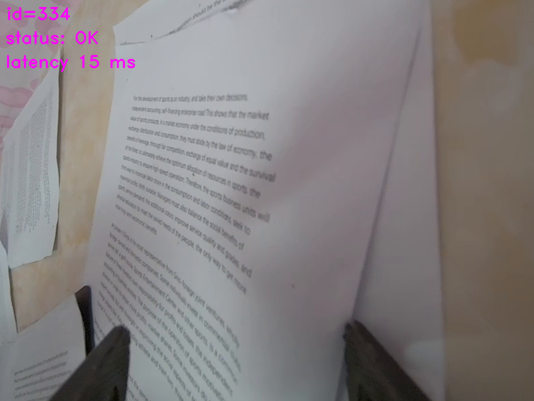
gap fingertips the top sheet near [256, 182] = 5.7 centimeters
